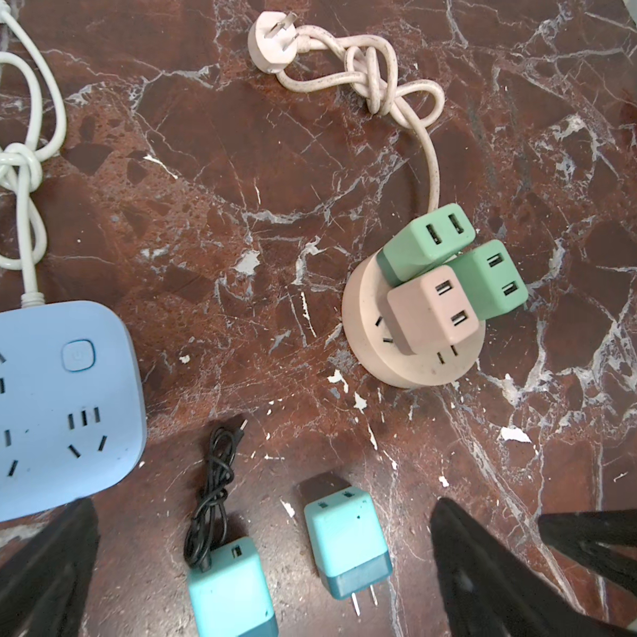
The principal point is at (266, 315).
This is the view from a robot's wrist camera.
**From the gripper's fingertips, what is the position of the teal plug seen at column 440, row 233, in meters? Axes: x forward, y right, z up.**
[0.118, 0.104, 0.097]

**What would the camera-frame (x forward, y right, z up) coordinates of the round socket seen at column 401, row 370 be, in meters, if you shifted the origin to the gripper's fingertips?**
[0.144, 0.091, 0.018]

